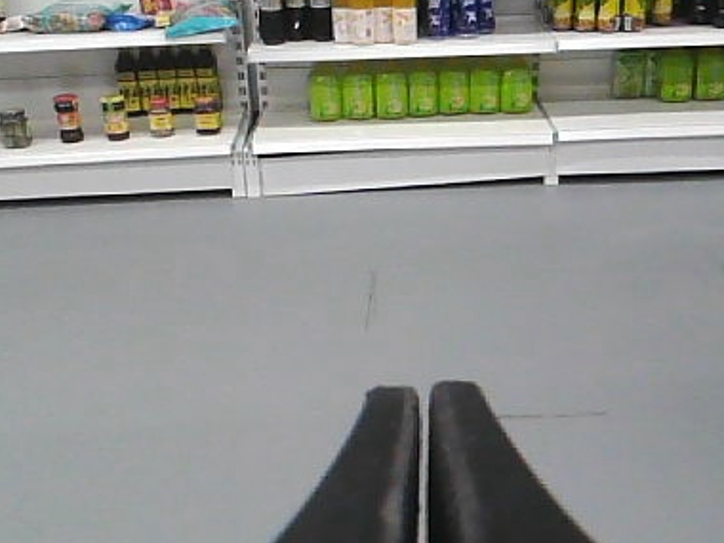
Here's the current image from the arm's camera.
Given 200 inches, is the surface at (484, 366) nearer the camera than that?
yes
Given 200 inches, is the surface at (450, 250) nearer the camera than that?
yes
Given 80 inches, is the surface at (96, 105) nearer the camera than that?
no
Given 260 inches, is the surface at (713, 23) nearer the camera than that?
yes
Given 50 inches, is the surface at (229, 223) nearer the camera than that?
no
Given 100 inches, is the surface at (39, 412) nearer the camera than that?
yes
